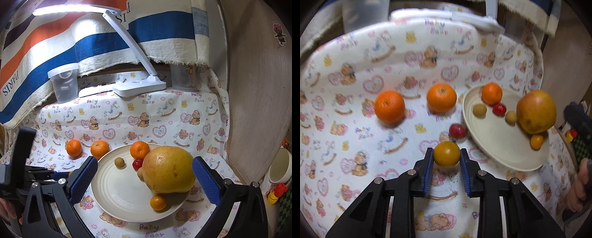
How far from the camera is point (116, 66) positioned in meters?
0.344

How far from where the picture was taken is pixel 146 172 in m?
0.152

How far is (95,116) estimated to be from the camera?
0.270 m

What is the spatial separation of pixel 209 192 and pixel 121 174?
7.70 inches

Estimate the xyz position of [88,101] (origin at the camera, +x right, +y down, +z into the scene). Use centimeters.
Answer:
(-14.6, -4.4, 26.0)

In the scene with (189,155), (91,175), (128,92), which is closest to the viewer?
(91,175)

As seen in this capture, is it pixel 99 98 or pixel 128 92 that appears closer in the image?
pixel 128 92

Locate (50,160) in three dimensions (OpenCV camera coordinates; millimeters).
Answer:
(-293, 122, 240)

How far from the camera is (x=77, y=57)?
260 millimetres

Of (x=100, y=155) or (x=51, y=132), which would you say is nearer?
(x=100, y=155)

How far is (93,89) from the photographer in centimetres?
29.7

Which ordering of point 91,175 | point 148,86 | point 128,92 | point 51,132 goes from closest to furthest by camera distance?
1. point 91,175
2. point 128,92
3. point 148,86
4. point 51,132

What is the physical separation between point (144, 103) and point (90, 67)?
0.180 m

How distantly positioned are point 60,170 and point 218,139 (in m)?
0.451

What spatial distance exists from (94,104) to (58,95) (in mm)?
135

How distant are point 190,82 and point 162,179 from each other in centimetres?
23.6

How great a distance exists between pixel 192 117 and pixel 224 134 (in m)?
0.112

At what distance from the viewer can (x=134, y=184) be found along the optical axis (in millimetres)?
195

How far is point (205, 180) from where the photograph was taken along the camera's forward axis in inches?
2.86

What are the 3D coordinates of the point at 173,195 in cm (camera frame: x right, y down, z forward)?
(4.8, 13.0, 15.9)

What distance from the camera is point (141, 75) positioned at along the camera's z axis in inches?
13.73

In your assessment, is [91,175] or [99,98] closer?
[91,175]

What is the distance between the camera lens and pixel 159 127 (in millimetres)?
285
